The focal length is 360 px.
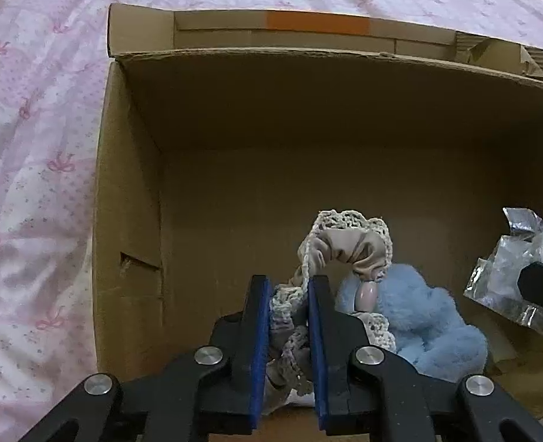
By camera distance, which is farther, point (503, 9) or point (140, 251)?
point (503, 9)

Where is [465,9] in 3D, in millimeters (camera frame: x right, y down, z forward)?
(380, -409, 544)

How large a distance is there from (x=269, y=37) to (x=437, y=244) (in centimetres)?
22.7

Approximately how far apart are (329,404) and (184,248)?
17.2 cm

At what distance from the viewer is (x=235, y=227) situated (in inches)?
9.14

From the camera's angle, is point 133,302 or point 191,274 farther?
point 191,274

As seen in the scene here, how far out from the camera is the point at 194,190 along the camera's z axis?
234mm

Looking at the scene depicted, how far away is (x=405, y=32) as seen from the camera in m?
0.30

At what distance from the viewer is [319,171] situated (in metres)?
0.24

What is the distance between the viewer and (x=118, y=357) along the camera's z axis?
0.427ft

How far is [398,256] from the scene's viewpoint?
0.772 feet

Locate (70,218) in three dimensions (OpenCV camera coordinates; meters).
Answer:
(-0.152, 0.001, 0.244)

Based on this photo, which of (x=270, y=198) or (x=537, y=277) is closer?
(x=537, y=277)

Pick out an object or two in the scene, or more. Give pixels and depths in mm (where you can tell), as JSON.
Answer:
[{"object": "beige lace-trimmed scrunchie", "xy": [346, 245]}, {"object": "open cardboard box", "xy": [130, 202], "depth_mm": 164}, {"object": "clear plastic bag", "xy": [506, 290]}, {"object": "light blue plush", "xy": [429, 318], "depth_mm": 182}, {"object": "pink patterned quilt", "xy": [18, 154], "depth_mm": 254}]

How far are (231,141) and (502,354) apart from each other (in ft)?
0.79

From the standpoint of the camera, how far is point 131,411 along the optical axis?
6.8 centimetres

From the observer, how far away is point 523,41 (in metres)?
0.51

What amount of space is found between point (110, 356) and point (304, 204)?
0.16m
